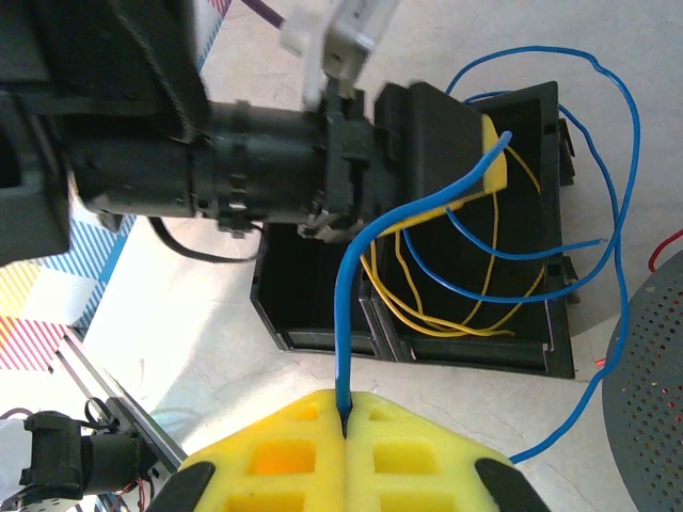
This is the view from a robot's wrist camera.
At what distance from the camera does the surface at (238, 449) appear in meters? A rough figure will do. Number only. 0.07
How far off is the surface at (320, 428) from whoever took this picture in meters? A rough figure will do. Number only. 0.07
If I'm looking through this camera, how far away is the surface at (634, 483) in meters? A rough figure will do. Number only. 0.20
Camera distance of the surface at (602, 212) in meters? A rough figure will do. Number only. 0.30
